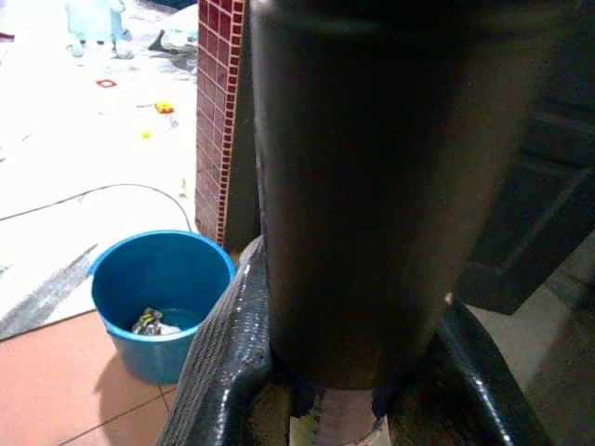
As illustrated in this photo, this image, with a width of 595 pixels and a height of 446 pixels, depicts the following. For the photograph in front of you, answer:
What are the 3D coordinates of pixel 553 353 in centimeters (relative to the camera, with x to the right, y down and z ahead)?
(72.9, 38.4, 107.0)

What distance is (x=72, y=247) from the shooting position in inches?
40.79

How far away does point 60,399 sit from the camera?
770 mm

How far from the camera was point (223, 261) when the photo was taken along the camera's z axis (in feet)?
2.622

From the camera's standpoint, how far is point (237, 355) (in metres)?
0.055

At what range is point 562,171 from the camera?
0.859 metres

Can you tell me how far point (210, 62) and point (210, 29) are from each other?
66mm

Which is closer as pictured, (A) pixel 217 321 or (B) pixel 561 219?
(A) pixel 217 321

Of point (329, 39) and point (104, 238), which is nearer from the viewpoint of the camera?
point (329, 39)

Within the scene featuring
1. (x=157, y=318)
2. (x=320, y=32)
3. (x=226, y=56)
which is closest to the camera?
(x=320, y=32)

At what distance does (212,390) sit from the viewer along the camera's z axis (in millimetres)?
53

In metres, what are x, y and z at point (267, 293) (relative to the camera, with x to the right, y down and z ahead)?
(-0.005, 0.013, 0.065)

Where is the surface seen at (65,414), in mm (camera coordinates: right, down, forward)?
(-469, 394, 753)

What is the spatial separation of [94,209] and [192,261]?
1.672ft

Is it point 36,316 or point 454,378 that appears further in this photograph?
point 36,316

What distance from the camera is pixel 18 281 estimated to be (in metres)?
0.932

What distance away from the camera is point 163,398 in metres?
0.805

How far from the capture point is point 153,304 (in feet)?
2.966

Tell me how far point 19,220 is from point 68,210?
122mm

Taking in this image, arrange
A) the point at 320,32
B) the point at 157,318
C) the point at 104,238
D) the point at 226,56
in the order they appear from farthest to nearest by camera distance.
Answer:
the point at 104,238, the point at 157,318, the point at 226,56, the point at 320,32

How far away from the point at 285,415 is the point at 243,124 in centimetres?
82.7

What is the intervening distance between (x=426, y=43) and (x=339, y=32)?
0.44 inches

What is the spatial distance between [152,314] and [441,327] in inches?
36.70
